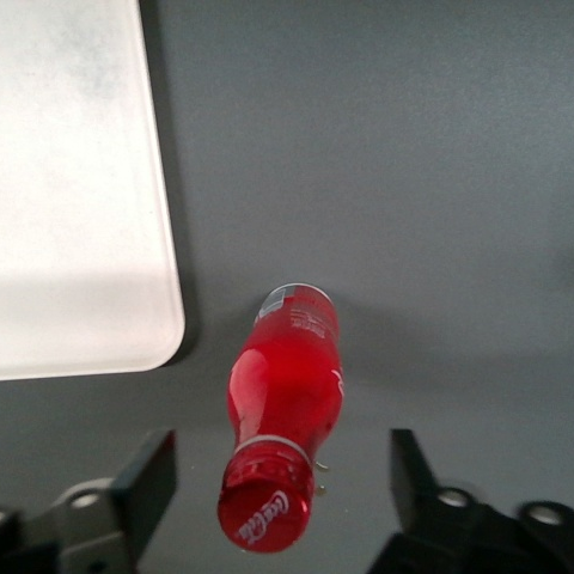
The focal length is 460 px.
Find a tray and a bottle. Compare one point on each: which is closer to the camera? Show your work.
Tray: at (37, 191), depth ≈ 29.0 cm
Bottle: at (282, 413), depth ≈ 16.0 cm
Comparison: 16.0 < 29.0
Closer: bottle
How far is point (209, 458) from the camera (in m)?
0.333
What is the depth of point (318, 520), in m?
0.344
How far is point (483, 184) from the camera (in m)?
0.286
